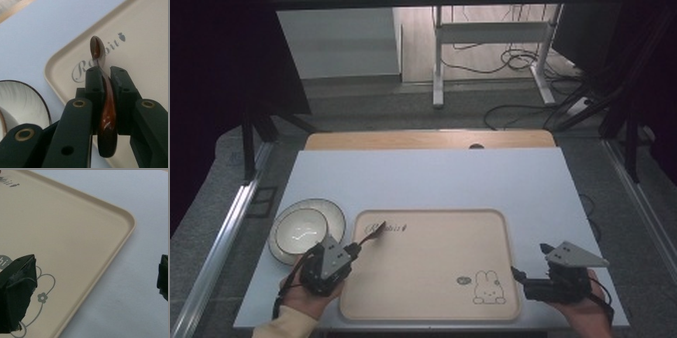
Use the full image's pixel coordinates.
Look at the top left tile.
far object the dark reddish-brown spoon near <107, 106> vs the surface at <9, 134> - The dark reddish-brown spoon near <107, 106>
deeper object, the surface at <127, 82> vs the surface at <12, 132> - The surface at <127, 82>
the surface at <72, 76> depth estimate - 22.5 cm
